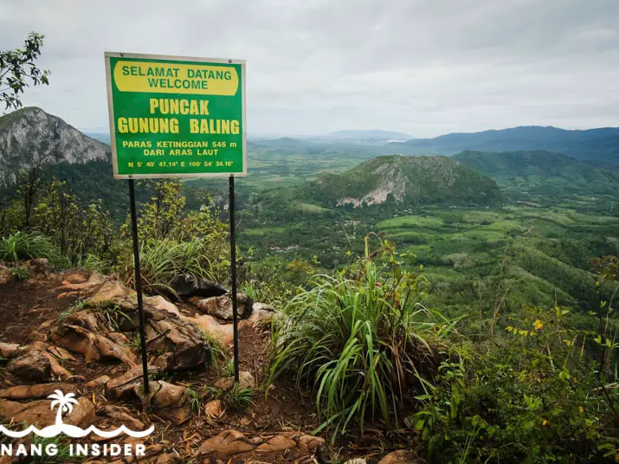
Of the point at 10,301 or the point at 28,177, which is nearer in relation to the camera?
the point at 10,301

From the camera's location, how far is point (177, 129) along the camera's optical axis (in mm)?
2718

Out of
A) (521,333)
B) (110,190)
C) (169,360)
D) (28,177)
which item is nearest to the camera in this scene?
(521,333)

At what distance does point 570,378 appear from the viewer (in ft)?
7.72

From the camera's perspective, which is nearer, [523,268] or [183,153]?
[183,153]

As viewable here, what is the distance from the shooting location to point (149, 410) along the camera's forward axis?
2843 mm

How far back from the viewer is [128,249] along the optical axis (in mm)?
6246

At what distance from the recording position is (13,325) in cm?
382

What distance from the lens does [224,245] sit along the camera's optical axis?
6.76m

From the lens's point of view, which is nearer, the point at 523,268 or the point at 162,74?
the point at 162,74

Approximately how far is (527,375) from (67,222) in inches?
303

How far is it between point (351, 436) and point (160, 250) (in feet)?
13.3

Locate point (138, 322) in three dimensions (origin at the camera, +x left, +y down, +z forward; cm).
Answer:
(185, 98, 387)

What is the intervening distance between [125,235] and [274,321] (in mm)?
5460

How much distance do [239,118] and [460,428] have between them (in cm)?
274

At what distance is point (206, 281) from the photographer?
536cm

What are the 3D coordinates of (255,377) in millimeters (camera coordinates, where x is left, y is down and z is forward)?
(533, 1448, 3559)

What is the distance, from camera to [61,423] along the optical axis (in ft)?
8.03

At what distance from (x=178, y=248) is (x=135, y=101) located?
138 inches

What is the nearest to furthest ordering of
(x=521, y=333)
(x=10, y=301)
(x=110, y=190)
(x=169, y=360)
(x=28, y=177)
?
(x=521, y=333) < (x=169, y=360) < (x=10, y=301) < (x=28, y=177) < (x=110, y=190)

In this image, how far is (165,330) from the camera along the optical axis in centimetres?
363

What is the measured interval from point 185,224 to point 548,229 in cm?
6428

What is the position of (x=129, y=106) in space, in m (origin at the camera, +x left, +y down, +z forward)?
(1.31, -0.91, 2.60)
